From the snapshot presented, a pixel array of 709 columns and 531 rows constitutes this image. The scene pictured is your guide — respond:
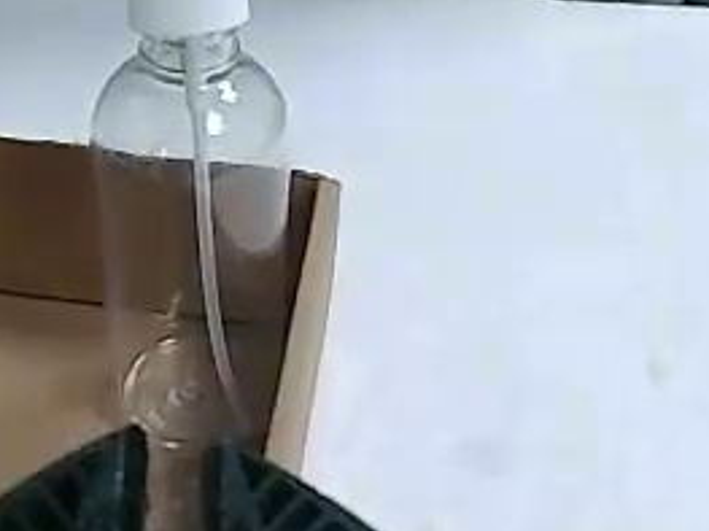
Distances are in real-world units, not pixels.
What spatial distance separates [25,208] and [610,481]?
0.160m

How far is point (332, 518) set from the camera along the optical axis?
122mm

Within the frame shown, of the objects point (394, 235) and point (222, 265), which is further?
point (394, 235)

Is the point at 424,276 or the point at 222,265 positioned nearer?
the point at 222,265

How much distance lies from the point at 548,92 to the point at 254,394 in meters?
0.180

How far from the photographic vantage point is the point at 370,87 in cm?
41.3

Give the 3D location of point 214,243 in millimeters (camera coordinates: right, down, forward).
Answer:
(-29, -5, 252)

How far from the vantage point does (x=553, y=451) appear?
30.2cm

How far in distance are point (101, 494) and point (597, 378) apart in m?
0.215

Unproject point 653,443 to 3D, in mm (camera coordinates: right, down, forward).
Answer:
(73, 44, 306)

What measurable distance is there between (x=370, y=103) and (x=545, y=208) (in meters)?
0.073

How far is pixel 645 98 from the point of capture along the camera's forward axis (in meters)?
0.416

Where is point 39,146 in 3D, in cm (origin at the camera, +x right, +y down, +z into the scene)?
(-7.7, -2.9, 29.4)

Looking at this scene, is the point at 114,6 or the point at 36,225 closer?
the point at 36,225

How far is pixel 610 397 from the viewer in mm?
316

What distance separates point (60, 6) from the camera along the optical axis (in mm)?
442

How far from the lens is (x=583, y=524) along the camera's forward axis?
11.28 inches

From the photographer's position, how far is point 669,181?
38.3cm

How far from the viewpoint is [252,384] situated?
0.934ft

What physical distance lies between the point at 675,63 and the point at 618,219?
9.0cm

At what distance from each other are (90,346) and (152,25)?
123mm
